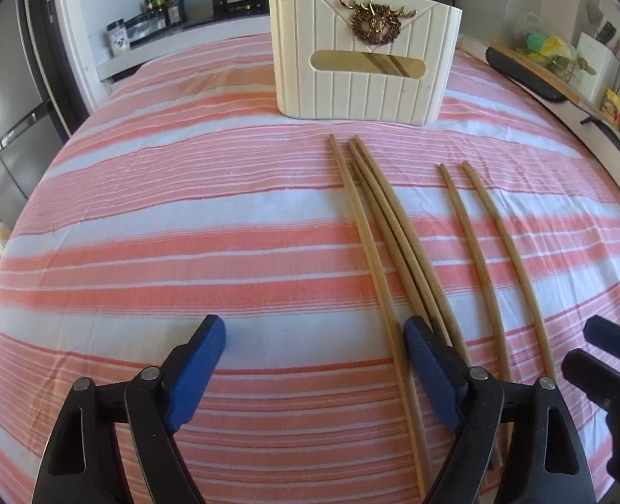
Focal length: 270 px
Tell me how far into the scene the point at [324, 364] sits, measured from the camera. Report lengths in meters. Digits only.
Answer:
0.109
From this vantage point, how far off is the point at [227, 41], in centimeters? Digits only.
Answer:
45.7
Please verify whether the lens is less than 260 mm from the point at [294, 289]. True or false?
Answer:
true
